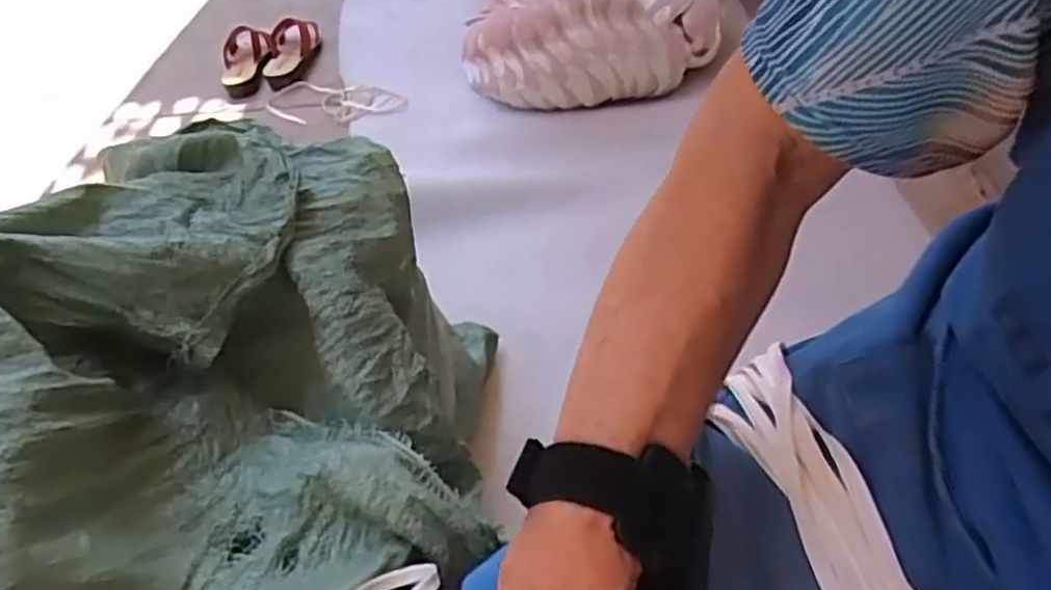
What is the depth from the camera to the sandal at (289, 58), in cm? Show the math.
Edges: (287, 17), (287, 87)
Physical span across the line of sight ≈ 13.9 cm
Span in the image = 87 - 17 = 70 px
Focal length ≈ 750 px
Distance = focal length · physical span / span in the image = 750 · 13.9 / 70 = 148.9 cm
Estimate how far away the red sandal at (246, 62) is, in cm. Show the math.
Edges: (257, 28), (230, 98)
Physical span across the line of sight ≈ 14.8 cm
Span in the image = √((257 - 230)² + (98 - 28)²) = 75 px
Distance = focal length · physical span / span in the image = 750 · 14.8 / 75 = 148.0 cm
